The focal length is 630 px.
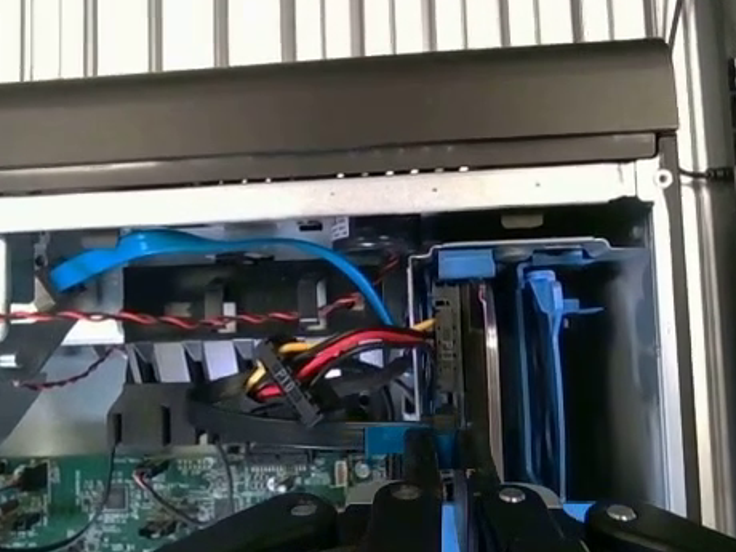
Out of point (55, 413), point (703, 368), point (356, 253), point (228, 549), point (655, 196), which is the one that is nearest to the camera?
point (228, 549)

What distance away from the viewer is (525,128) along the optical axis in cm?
17.0

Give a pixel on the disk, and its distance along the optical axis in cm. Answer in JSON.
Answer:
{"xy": [471, 370], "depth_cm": 18.8}

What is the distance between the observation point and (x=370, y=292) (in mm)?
230

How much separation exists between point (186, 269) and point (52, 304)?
1.99 inches

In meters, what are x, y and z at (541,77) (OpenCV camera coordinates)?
(0.048, -0.055, 0.171)

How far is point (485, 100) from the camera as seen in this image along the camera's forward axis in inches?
6.78

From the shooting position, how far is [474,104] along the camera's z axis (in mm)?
173

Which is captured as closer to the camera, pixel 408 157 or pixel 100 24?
pixel 408 157

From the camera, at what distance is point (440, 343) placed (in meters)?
0.180

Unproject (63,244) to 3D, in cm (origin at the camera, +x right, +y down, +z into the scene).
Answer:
(-9.8, -1.0, 20.6)

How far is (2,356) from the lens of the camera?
7.81 inches

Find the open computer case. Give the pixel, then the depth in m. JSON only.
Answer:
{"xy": [285, 114], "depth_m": 0.179}

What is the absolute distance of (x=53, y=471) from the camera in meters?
0.343

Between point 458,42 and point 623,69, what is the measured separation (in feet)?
0.673

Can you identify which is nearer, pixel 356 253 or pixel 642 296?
pixel 642 296

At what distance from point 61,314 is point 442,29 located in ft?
0.867

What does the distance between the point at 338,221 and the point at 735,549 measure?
14.6cm

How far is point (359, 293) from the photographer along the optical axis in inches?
9.43
